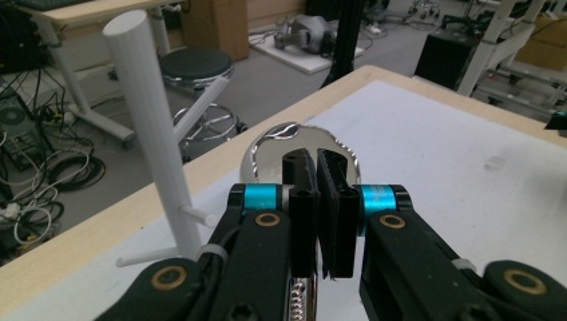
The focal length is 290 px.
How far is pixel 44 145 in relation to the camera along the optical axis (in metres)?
1.38

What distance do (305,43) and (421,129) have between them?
2068 millimetres

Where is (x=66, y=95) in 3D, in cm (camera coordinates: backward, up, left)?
(-178.6, 40.4, 135.0)

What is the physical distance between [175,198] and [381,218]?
0.517ft

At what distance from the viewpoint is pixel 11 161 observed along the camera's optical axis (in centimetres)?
129.7

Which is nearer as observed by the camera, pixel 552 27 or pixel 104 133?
pixel 104 133

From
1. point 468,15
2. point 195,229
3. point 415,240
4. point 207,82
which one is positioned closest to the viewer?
point 415,240

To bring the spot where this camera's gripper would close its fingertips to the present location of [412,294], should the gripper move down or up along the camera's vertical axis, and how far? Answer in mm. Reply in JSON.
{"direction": "down", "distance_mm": 16}

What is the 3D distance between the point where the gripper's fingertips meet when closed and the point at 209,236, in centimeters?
26.8

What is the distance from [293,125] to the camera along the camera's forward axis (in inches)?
12.74

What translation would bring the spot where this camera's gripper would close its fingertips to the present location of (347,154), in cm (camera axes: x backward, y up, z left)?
(-22.7, 1.5, -6.5)

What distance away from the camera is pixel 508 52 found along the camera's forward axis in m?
2.05

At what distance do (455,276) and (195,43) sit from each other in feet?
8.81

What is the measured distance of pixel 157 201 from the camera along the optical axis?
408mm

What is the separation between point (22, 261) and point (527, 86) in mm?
3156

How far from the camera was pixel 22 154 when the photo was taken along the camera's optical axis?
129.2cm

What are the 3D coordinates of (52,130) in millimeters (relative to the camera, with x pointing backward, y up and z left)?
(-1574, 165, 1263)

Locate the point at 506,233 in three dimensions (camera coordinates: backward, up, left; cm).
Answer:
(-37.1, -9.4, -28.7)

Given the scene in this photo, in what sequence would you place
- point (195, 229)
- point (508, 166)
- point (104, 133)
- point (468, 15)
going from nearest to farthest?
point (195, 229)
point (508, 166)
point (104, 133)
point (468, 15)

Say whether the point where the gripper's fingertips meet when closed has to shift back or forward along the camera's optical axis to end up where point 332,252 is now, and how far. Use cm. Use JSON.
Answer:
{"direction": "back", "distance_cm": 3.2}

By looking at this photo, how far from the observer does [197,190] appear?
41.7 cm

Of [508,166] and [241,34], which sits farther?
[241,34]

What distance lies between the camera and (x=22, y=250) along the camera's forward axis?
41.38 inches

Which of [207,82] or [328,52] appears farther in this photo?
[328,52]

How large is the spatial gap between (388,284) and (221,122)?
1.67 meters

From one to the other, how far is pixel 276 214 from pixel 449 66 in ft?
7.84

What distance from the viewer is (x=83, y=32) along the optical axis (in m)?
2.03
